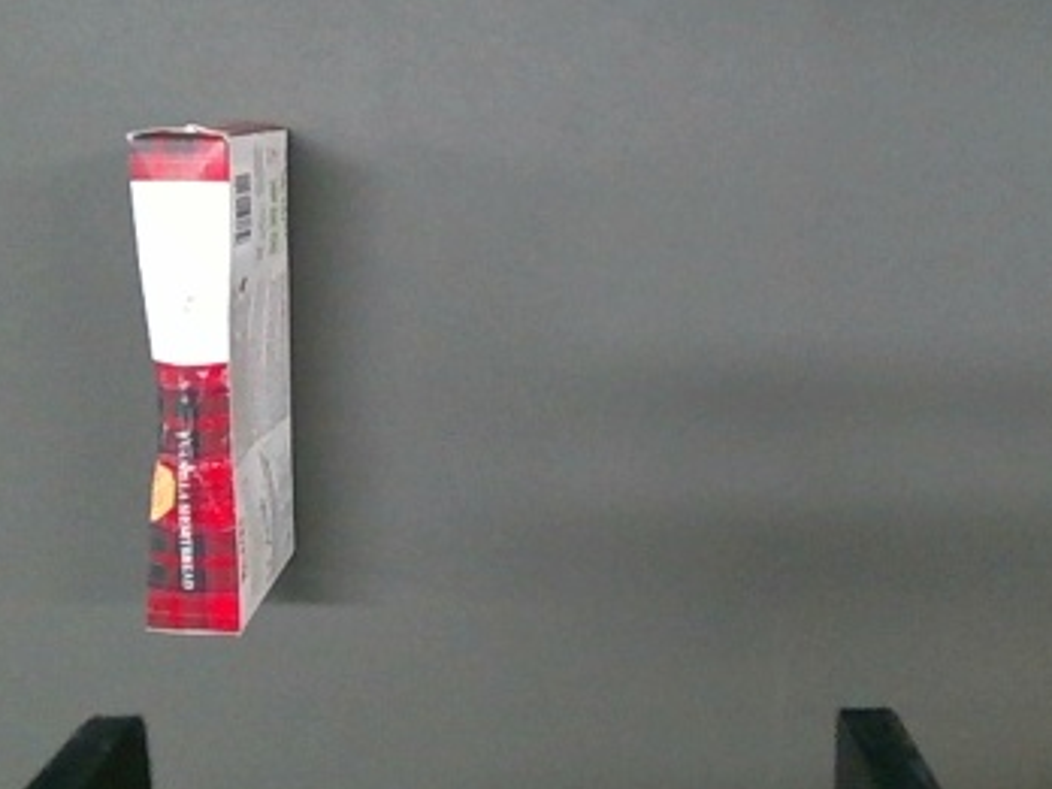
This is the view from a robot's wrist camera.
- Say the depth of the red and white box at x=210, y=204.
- Close to 43.0 centimeters.
